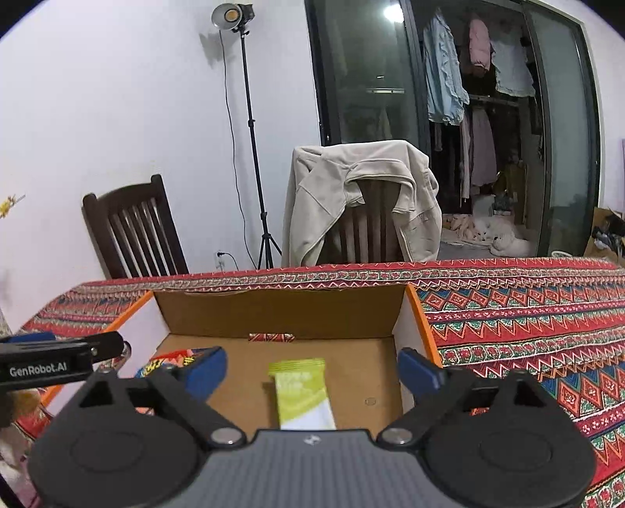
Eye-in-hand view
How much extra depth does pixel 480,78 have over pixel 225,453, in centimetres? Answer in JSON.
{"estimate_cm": 185.2}
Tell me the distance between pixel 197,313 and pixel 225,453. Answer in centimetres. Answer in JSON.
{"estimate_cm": 32.6}
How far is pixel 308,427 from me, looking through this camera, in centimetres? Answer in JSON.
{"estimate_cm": 20.1}
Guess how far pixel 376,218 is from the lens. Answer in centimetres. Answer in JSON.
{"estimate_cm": 101.6}
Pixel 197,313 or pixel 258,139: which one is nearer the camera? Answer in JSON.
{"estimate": "pixel 197,313"}
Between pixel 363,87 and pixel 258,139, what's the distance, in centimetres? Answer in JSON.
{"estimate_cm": 76.2}
